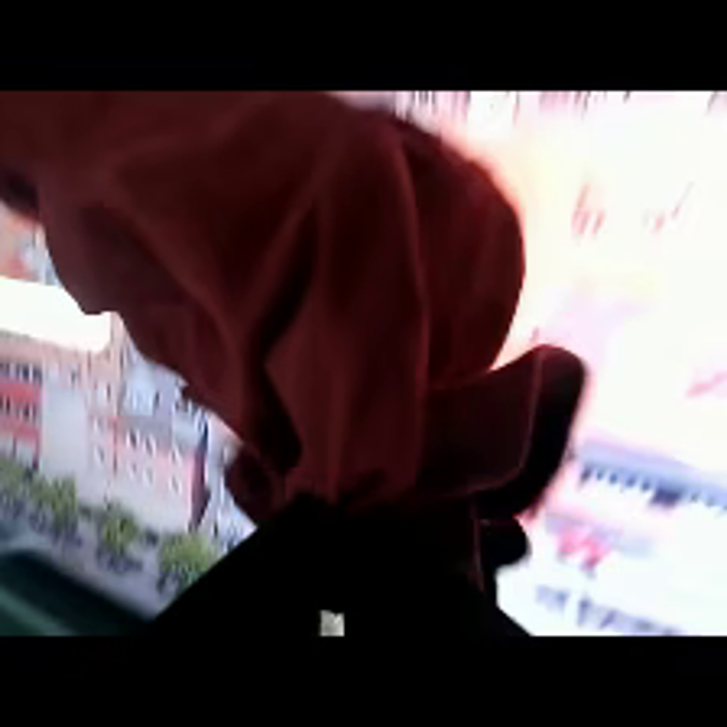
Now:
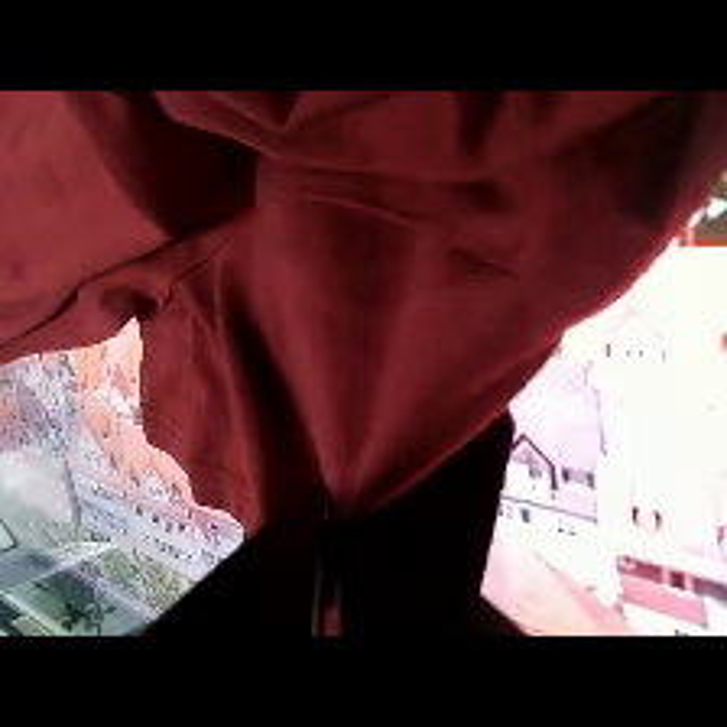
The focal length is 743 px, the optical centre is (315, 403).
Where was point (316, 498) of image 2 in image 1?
on the gripper
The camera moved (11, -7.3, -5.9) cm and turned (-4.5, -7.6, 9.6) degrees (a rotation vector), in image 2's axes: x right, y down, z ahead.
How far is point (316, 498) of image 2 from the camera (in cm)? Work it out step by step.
Match in image 1: it moves with the camera, so can't triangulate
Estimated depth ≈ 15.3 cm
